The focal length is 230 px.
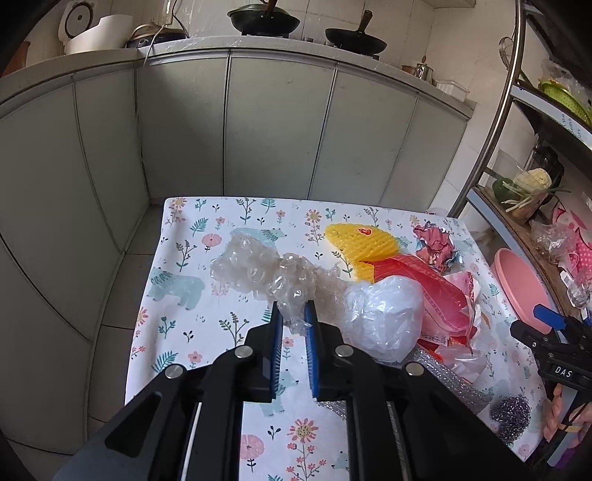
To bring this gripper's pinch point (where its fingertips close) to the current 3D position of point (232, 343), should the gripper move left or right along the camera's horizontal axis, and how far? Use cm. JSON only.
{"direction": "left", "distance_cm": 5.1}

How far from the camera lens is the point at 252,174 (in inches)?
37.37

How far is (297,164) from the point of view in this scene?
0.94 meters

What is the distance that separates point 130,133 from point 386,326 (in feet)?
3.24

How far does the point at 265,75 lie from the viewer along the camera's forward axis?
25.29 inches

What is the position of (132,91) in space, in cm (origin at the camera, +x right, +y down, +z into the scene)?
(-61.2, -60.5, 53.6)

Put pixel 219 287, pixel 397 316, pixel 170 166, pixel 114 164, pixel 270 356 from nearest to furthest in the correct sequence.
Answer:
pixel 270 356, pixel 397 316, pixel 219 287, pixel 114 164, pixel 170 166

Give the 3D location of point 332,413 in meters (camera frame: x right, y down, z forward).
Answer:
(0.029, 0.125, 0.142)

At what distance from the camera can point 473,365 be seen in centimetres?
13.3

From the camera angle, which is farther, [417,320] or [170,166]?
[170,166]

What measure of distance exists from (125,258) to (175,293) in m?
0.79

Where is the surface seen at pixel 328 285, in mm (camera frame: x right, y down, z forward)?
(21, 21, 137)

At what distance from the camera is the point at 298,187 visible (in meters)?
1.03

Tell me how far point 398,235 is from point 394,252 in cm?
8.1

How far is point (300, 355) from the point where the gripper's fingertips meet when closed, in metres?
0.07

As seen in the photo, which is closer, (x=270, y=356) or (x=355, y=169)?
(x=270, y=356)

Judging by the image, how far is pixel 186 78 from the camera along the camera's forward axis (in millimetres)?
585

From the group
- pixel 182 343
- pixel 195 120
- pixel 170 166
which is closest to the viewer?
pixel 182 343

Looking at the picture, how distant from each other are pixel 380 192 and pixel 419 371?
1178 millimetres

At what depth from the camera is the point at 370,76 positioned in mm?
667

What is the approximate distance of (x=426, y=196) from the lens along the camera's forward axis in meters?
1.16

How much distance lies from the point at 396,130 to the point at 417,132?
0.12 metres

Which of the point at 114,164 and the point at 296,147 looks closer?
the point at 114,164

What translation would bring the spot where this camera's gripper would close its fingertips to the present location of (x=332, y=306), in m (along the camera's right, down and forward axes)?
(0.024, -0.001, 0.004)

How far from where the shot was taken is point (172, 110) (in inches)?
26.15

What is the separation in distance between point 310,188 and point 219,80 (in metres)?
0.63

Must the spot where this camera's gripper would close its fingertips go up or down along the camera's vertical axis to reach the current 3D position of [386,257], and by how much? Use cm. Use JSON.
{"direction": "up", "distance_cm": 2.8}
